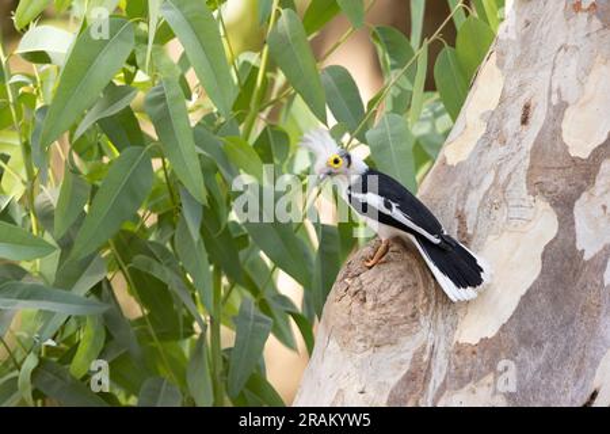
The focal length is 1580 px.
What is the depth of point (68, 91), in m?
1.488
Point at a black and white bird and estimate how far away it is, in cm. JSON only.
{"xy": [397, 217], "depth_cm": 138.0}
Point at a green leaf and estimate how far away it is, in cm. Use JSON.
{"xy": [87, 75], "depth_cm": 149.3}
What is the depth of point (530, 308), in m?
1.395
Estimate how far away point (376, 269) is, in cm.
140.7
